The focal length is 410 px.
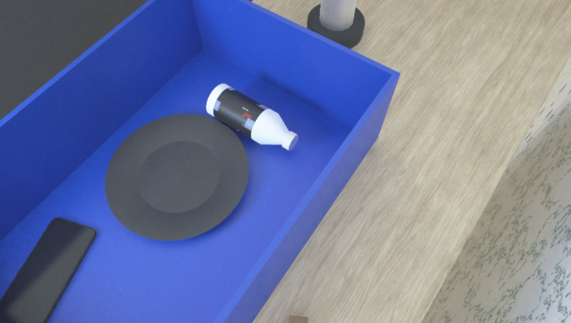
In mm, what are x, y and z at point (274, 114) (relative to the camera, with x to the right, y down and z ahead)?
(-18, -79, 687)

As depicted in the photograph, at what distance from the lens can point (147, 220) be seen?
0.643 metres

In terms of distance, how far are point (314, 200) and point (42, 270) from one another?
42.0 centimetres

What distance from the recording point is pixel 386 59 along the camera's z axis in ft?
2.696

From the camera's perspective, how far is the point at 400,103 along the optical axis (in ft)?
2.521

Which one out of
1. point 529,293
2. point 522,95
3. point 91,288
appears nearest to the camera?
point 91,288

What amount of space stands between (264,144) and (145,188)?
8.21 inches

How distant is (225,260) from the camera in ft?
2.045

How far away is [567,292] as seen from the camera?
536 mm

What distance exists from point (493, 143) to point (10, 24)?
36.55 inches

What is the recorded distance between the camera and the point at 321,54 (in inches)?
25.16

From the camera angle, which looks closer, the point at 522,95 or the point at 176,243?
the point at 176,243

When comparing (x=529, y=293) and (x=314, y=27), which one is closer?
(x=529, y=293)

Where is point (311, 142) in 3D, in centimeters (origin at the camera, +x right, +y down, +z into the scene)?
(4.5, -3.2, 72.4)

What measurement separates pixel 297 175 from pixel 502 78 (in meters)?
0.450

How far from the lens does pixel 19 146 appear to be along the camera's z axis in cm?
58.1

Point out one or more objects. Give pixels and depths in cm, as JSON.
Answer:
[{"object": "bottle", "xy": [249, 117], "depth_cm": 68.2}, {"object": "plate", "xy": [176, 177], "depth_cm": 68.7}]

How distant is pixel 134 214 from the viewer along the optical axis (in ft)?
2.122
